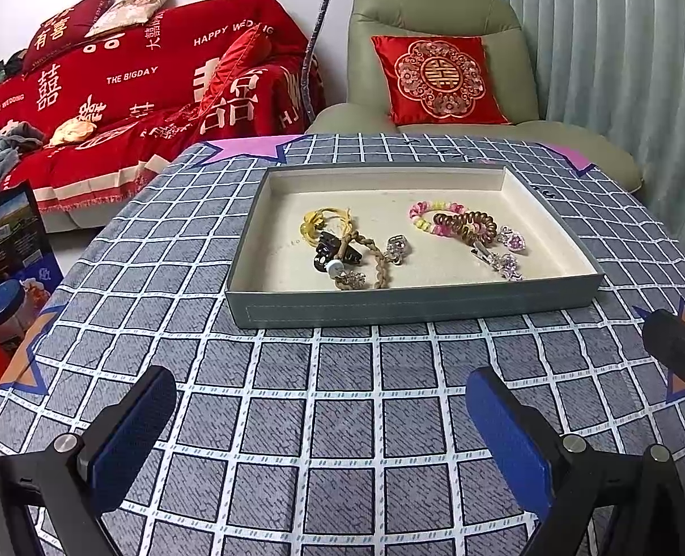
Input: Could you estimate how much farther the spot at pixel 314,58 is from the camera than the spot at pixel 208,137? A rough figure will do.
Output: About 507 millimetres.
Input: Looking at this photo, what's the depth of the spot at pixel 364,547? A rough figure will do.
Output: 130 millimetres or so.
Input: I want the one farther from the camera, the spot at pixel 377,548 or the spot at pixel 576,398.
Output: The spot at pixel 576,398 is more distant.
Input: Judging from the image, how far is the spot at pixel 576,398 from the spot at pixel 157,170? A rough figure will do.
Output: It comes to 1147 millimetres.
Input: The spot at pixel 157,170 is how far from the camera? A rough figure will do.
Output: Depth: 957 millimetres.
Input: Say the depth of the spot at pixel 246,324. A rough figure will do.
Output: Close to 233 millimetres.
